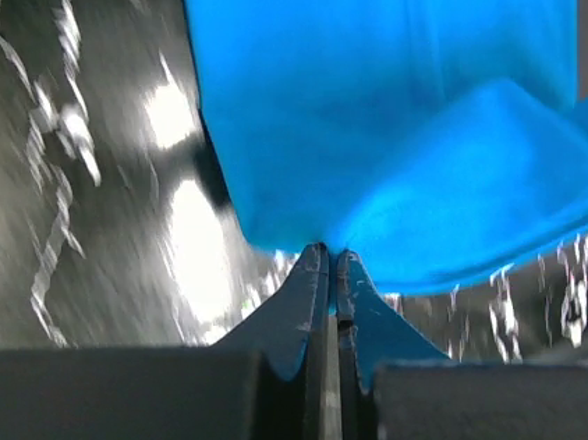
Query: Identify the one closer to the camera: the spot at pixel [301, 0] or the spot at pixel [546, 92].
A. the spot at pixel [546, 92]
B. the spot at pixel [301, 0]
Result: B
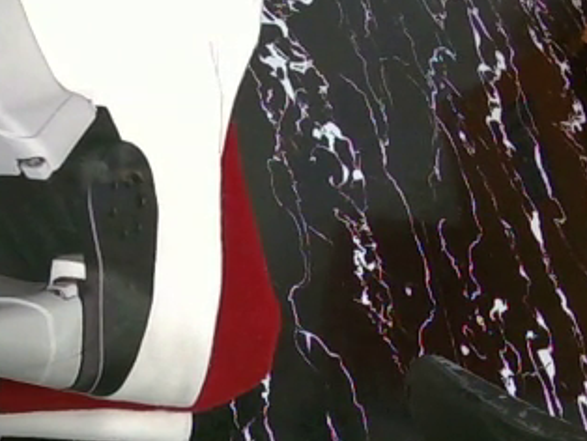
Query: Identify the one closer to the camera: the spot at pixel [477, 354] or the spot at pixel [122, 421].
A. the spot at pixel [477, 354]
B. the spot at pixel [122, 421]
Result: B
